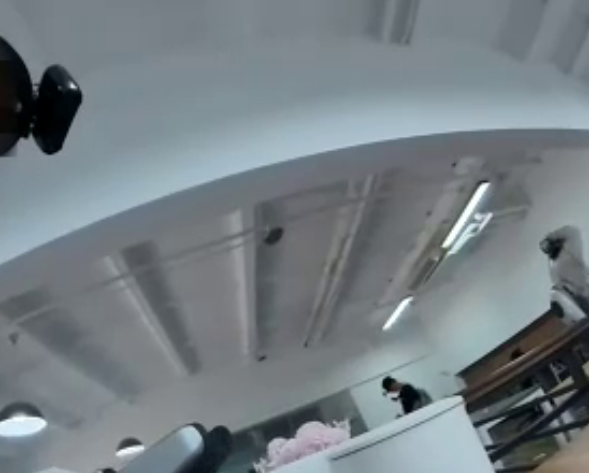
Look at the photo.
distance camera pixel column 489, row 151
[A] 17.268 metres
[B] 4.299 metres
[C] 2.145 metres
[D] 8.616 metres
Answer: C
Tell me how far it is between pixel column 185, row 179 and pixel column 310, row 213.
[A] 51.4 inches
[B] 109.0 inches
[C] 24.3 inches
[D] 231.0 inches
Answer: B
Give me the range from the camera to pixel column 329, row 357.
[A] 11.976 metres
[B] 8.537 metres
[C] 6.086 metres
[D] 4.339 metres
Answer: C
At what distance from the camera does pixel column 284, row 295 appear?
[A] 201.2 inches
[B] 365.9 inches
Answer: A
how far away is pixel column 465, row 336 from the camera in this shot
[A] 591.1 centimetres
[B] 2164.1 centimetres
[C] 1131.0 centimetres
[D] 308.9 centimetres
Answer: A
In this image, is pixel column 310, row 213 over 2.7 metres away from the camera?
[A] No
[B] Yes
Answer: B
